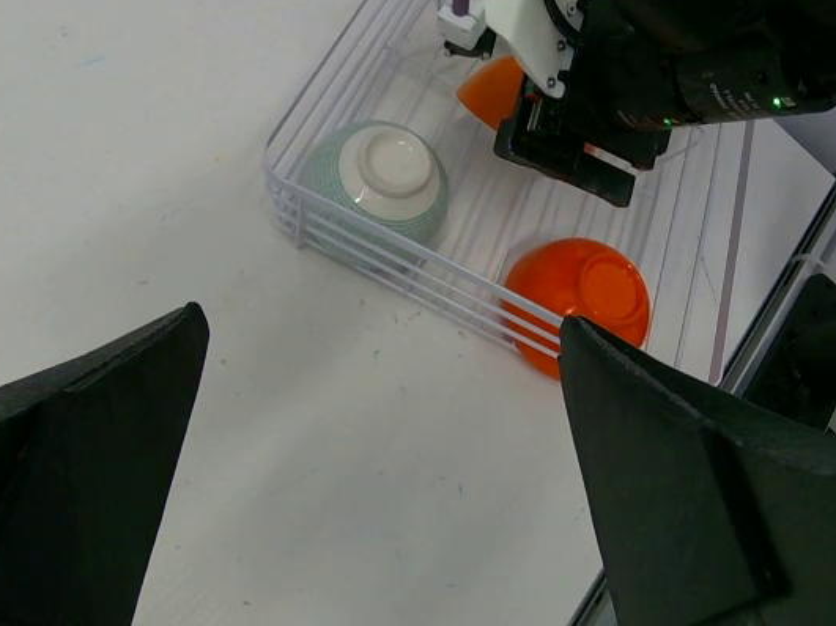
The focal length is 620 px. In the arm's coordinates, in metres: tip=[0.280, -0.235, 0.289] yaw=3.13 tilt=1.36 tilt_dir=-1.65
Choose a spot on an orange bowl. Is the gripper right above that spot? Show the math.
Orange bowl: pixel (573, 276)
Where the gripper would land: (272, 467)
Offset right in the image ≈ 0.183 m
Offset up in the image ≈ 0.124 m
Image right, in the arm's axes = (cos(yaw), sin(yaw)) = (cos(3.13), sin(3.13)) = (-1.000, 0.012)
Image up, in the arm's axes = (-sin(yaw), cos(yaw)) = (-0.012, -1.000)
Move = offset right · image right + offset up · image up = 0.183 · (-1.000, 0.012) + 0.124 · (-0.012, -1.000) = (-0.184, -0.122) m
Goal = tip + move = (0.280, -0.235) + (-0.184, -0.122) = (0.096, -0.357) m
Length of the move = √((-0.184)² + (-0.122)²) = 0.221 m
Lined up (within 0.02 m)? 0.221 ≥ 0.02, so no
